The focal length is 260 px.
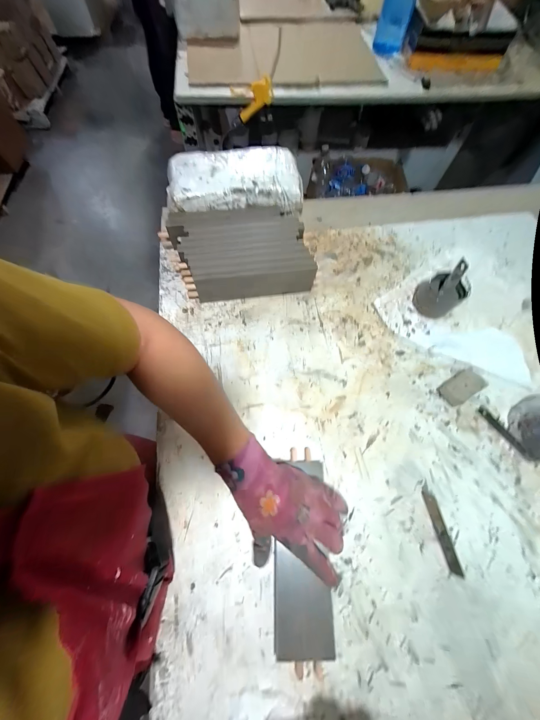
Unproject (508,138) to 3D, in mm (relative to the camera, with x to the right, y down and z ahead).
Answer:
(926, -860, 1016)

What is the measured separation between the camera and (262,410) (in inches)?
15.95

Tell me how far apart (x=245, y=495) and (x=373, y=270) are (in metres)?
0.46

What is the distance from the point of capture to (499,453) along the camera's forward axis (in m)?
0.40

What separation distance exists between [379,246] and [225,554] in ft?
1.96

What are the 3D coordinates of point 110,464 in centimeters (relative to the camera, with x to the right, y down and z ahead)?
(-12.4, 8.1, 20.3)

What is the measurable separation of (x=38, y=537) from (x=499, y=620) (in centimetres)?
49.4

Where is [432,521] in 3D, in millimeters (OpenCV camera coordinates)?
(221, 219, 356)

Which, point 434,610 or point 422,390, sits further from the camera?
point 422,390

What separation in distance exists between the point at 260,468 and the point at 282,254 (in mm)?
333

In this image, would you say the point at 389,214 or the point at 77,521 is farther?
the point at 389,214

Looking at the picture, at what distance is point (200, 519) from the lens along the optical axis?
1.135 ft

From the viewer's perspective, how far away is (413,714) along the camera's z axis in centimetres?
28.5

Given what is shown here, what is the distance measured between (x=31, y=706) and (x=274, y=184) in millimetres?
614

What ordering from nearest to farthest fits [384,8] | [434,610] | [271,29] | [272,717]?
[272,717]
[434,610]
[384,8]
[271,29]

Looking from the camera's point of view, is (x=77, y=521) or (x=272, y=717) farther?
(x=272, y=717)

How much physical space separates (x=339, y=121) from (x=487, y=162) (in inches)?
26.74

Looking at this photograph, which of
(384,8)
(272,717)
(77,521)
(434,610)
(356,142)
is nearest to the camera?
(77,521)

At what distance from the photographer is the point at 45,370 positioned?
0.18 m

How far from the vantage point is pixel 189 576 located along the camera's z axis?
0.32m

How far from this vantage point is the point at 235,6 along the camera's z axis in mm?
928

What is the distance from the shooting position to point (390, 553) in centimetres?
34.0

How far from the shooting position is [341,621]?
0.31m
